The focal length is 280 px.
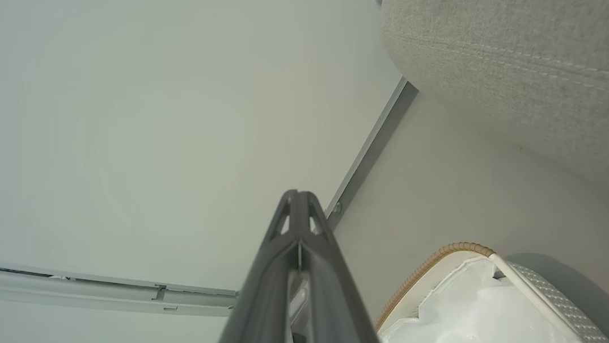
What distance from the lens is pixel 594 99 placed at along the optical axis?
0.524ft

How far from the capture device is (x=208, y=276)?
89.8 cm

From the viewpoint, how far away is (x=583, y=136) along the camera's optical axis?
18.0 cm

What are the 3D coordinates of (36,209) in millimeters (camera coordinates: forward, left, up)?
(664, 691, -94)

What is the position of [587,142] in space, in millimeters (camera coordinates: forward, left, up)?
(181, -179, 18)

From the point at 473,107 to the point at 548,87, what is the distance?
9.6 cm

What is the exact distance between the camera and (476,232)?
50.5 centimetres

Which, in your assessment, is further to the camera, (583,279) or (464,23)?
(583,279)

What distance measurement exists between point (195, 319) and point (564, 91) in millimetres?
937

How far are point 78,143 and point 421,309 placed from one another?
0.78 m

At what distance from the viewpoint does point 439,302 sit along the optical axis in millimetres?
426

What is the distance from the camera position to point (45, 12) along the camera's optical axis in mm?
509

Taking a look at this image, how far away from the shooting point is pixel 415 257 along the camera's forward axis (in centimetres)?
61.3

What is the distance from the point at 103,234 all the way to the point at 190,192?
11.13 inches

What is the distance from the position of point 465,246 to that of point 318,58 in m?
0.48

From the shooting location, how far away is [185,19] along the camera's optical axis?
565 millimetres

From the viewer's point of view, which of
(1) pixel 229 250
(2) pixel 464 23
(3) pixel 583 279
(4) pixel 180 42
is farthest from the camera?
(1) pixel 229 250

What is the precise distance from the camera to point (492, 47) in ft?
0.72

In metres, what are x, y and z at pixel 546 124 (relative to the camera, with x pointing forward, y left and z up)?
(0.204, -0.170, 0.033)

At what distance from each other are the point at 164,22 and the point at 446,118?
0.62m

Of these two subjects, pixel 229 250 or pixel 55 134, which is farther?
pixel 229 250

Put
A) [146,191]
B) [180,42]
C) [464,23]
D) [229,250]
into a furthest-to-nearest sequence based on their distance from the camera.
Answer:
[229,250], [146,191], [180,42], [464,23]

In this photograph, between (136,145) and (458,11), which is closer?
(458,11)
